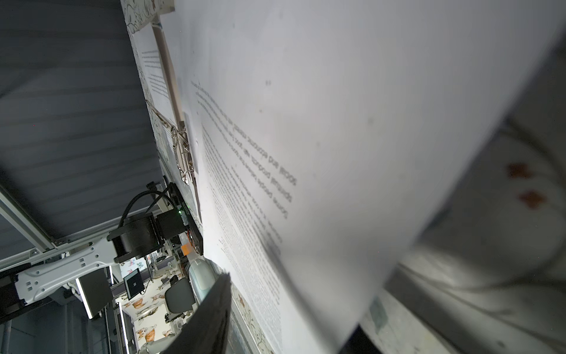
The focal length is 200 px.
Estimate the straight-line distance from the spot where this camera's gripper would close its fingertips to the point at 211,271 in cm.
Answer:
40.1

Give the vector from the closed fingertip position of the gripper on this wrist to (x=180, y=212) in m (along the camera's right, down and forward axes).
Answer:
(-0.231, 0.042, 0.403)

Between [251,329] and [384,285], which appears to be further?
[251,329]

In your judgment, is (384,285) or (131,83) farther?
(131,83)

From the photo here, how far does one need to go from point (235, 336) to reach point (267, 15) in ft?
1.794

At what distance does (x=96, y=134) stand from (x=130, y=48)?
24.8 centimetres

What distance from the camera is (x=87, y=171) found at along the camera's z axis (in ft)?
1.982

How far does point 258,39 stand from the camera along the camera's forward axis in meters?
0.071

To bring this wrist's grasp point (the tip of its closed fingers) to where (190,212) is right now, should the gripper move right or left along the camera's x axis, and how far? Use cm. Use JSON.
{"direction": "left", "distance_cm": 19.7}

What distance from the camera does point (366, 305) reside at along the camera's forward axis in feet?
0.317

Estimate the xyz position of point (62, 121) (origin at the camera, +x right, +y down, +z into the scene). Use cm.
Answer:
(-53.9, -12.4, 50.7)

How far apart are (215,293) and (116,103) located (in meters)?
0.669

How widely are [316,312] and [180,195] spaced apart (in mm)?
484

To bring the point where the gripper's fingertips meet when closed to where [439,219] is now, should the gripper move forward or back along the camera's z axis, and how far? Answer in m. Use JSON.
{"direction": "back", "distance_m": 0.032}

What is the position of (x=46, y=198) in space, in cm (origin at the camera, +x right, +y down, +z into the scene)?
(-66.2, 6.9, 57.8)

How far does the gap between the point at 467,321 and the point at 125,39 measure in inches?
27.63

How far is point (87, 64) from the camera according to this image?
47.6 centimetres

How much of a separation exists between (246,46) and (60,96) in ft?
2.160

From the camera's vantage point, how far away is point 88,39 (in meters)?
0.455

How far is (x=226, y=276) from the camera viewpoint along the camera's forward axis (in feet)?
0.285

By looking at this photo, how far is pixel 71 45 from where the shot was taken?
1.457 ft

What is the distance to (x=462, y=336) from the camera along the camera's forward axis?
6.7 cm

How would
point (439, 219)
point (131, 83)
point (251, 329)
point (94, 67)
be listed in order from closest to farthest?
1. point (439, 219)
2. point (251, 329)
3. point (94, 67)
4. point (131, 83)

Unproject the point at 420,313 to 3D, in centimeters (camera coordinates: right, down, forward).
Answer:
(5.7, 5.1, 7.7)

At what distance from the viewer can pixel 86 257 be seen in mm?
405

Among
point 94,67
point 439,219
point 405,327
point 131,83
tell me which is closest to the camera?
point 439,219

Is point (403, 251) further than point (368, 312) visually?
No
